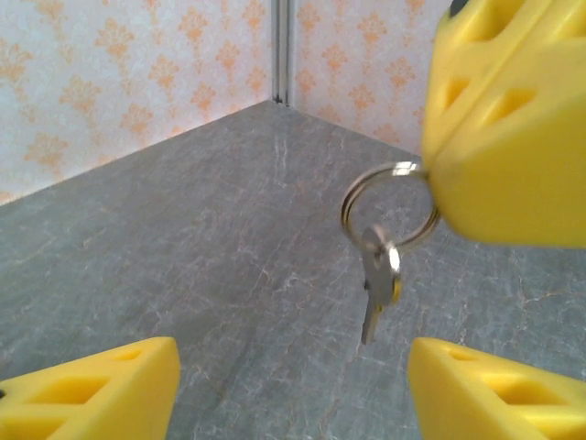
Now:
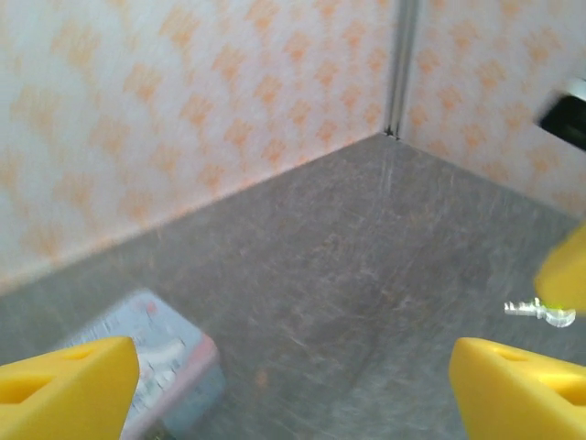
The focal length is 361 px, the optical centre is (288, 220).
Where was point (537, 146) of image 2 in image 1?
[423, 103]
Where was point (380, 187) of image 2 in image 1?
[264, 155]
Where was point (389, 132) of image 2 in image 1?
[278, 100]
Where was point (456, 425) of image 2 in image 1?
[348, 426]
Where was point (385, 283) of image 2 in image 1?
[265, 261]
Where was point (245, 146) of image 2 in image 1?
[95, 112]
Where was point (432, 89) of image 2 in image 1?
[317, 49]
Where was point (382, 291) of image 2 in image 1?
[262, 271]
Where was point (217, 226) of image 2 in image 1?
[55, 214]
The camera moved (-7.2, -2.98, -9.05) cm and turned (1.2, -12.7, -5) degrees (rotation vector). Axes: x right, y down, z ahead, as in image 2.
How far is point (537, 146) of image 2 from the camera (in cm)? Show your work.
In image 1: (423, 103)
Lens distortion: small
With the camera's turn undone = (423, 103) rotated by (-1.2, 12.7, 5) degrees = (534, 115)
Disparity in y = 115 - 146 = -31 px
Pixels from centre = 115 - 220 = -105 px
Depth = (focal length * move down - pixels from centre * move ahead) / disparity = (361 * (-2.98) - (-105) * (-9.05)) / (-31) = (-1075.78 - 950.25) / (-31) = -2026.03 / (-31) = 65.4 cm
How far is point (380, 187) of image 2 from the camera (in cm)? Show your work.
In image 1: (264, 155)
Lens distortion: small
With the camera's turn undone = (264, 155) rotated by (-1.2, 12.7, 5) degrees = (350, 164)
Disparity in x = 350 - 380 = -30 px
Pixels from centre = 350 - 288 = 62 px
Depth = (focal length * move right - pixels from centre * move ahead) / disparity = (361 * (-7.2) - 62 * (-9.05)) / (-30) = (-2599.2 - (-561.1)) / (-30) = -2038.1 / (-30) = 67.9 cm
